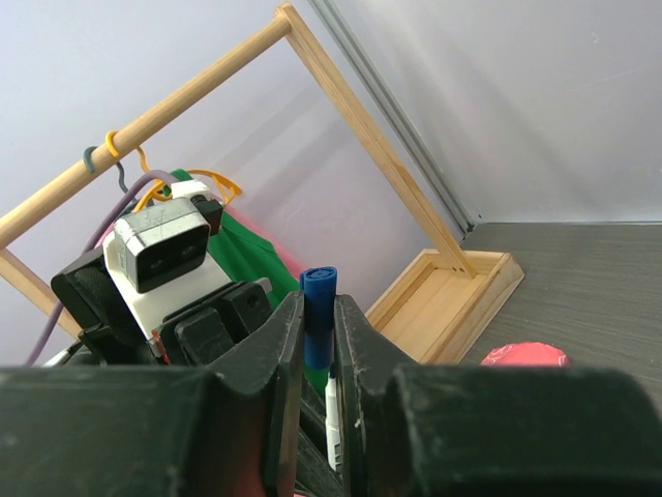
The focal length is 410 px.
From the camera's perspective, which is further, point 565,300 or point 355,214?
point 355,214

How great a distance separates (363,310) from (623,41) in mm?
625

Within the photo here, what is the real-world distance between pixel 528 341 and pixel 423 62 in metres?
0.52

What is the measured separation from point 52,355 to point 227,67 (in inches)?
19.54

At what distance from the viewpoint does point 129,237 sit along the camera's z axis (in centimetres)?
19.4

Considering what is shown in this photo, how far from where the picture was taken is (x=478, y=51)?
2.139 ft

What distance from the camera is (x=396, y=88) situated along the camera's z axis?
851 mm

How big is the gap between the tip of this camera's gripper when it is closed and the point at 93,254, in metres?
0.20

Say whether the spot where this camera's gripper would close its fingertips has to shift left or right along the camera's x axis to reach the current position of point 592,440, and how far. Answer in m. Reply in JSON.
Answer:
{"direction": "right", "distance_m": 0.022}

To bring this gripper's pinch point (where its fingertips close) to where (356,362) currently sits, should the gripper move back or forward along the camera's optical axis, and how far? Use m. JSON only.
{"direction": "back", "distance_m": 0.066}

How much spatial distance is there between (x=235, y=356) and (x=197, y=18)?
803mm

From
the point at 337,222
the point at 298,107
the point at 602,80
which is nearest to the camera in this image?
the point at 602,80

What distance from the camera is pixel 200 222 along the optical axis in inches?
8.22

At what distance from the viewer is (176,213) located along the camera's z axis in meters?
0.21

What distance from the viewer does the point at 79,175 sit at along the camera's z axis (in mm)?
507

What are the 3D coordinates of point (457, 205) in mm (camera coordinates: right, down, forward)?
(314, -113, 963)

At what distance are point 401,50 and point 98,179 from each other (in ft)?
1.96

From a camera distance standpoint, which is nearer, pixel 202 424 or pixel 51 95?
pixel 202 424

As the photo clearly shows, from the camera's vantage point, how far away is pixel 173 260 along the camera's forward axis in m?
0.21

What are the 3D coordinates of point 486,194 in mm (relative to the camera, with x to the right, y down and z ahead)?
(348, -127, 875)

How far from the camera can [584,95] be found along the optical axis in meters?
0.58

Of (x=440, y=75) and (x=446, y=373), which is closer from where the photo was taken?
(x=446, y=373)

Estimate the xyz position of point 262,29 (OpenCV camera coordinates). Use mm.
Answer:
(-93, -330, 595)

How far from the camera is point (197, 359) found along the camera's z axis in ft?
0.68

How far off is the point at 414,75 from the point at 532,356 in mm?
559

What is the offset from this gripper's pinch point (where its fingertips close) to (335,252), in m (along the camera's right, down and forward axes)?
(0.024, -0.020, 0.715)

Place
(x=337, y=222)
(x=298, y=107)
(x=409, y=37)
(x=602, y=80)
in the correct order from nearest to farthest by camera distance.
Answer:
(x=602, y=80), (x=409, y=37), (x=298, y=107), (x=337, y=222)
